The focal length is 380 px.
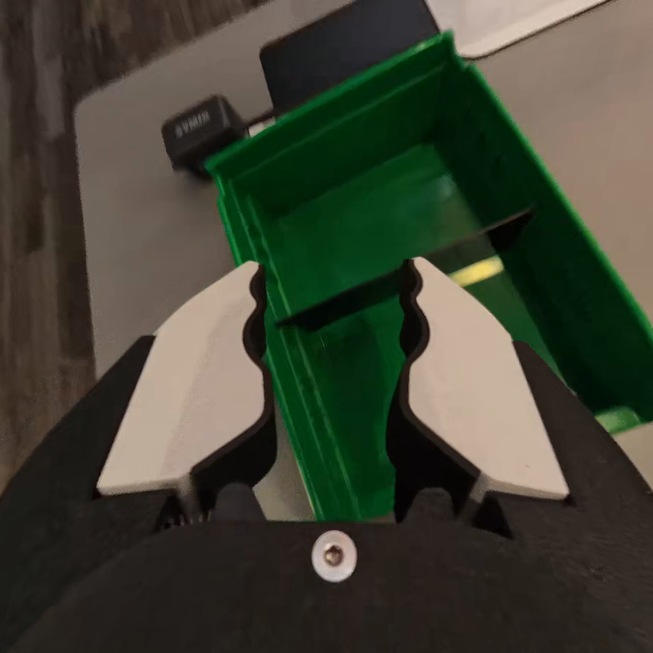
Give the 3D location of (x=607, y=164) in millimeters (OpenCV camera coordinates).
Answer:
(240, -139, 300)

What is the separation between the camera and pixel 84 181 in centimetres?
47.8

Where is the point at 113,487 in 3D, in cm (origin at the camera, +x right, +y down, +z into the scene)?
(-3.3, 2.5, 6.5)

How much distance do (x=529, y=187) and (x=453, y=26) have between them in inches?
9.40

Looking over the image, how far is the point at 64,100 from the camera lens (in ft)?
5.353

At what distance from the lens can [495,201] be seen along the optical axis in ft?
0.965

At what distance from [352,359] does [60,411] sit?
4.644 feet

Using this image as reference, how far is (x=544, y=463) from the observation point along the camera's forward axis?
0.218ft

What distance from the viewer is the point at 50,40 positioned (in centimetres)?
173.3

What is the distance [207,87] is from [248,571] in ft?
1.717

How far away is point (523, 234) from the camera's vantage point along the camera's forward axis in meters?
0.279

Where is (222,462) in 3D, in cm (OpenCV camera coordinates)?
(-1.7, 2.3, 6.9)

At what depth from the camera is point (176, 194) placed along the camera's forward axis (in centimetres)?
43.1

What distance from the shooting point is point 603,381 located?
26.5 centimetres

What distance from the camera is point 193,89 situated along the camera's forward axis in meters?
0.447

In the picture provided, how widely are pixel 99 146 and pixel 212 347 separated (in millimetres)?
528

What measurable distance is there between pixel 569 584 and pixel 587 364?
11.09 inches

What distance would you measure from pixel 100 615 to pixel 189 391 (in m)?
0.037
